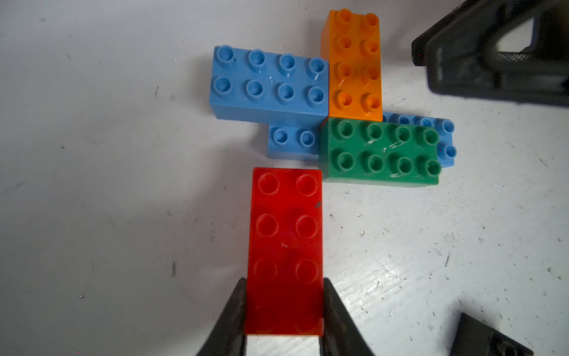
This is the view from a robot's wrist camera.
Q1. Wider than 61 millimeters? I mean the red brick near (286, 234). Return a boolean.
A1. False

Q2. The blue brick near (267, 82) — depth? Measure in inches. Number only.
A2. 4.2

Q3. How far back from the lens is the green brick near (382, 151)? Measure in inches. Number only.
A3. 4.3

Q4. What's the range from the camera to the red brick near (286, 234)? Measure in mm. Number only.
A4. 83

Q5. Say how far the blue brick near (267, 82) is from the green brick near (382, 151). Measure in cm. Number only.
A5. 7.1

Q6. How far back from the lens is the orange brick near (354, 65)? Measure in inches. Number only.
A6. 4.5

